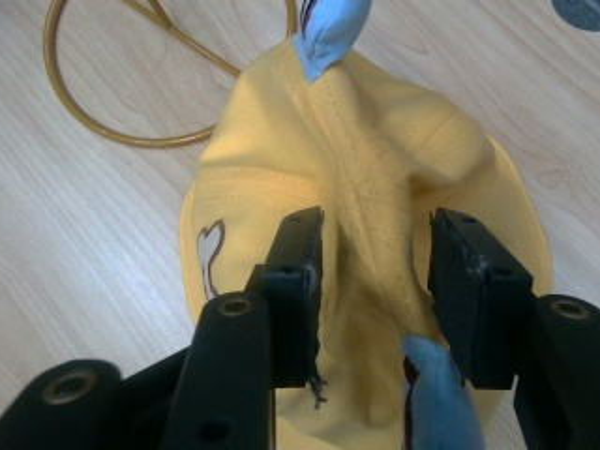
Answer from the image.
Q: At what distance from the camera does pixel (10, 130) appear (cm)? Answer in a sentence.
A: The distance between the camera and pixel (10, 130) comes out to 26.6 cm.
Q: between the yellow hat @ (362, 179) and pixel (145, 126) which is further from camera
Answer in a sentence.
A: When the yellow hat @ (362, 179) and pixel (145, 126) are compared by camera distance, the farther is pixel (145, 126).
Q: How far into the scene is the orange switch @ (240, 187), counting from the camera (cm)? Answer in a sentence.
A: This photo doesn't show any orange switch.
